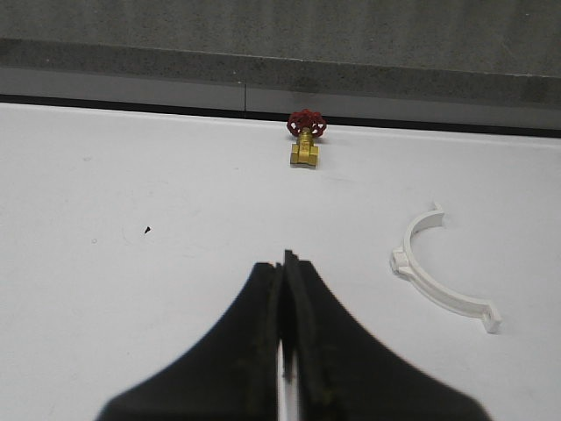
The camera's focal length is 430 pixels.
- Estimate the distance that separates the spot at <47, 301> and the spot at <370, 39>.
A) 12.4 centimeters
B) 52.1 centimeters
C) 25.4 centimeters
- B
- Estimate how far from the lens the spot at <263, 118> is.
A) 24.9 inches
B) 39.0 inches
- A
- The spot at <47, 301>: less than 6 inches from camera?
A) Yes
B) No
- B
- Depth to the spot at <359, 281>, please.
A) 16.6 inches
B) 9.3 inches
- A
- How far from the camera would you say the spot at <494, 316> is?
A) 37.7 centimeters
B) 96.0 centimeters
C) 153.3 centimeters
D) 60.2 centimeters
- A
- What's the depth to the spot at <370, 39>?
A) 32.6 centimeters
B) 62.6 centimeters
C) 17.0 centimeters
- B
